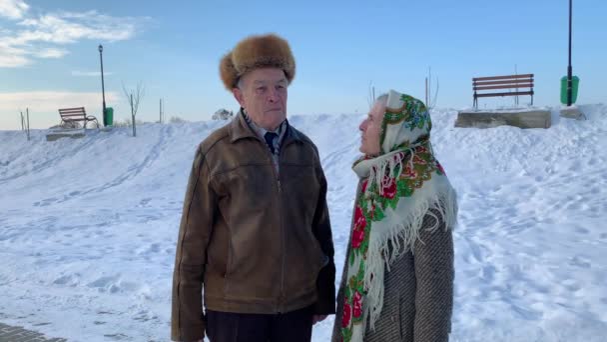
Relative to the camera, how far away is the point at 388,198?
203cm

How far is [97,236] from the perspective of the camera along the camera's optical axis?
7.51 metres

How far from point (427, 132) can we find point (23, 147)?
19.7m

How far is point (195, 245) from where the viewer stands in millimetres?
2068

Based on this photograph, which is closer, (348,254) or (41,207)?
(348,254)

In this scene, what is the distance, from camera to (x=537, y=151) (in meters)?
10.2

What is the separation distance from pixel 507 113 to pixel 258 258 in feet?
36.3

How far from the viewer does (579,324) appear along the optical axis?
3.71m

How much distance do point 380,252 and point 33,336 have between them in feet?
10.7

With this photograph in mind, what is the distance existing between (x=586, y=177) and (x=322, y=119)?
28.4 feet

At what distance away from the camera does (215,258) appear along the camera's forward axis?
212 cm

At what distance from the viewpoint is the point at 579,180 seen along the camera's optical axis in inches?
330

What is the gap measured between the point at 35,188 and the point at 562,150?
12.9 m

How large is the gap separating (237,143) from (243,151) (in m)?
0.05

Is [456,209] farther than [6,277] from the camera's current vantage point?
No

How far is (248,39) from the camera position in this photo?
7.23 feet

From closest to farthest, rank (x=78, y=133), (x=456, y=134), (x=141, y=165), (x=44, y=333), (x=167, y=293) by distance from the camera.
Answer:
(x=44, y=333) → (x=167, y=293) → (x=456, y=134) → (x=141, y=165) → (x=78, y=133)

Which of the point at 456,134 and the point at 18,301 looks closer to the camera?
the point at 18,301

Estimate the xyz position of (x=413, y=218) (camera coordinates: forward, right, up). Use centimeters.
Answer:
(191, 43, -18)

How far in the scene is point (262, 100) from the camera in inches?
84.8

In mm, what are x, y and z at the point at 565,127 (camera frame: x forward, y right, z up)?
(11031, 5901, 978)

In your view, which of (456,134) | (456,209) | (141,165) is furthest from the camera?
(141,165)

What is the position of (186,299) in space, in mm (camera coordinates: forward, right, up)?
(2088, -500, -547)
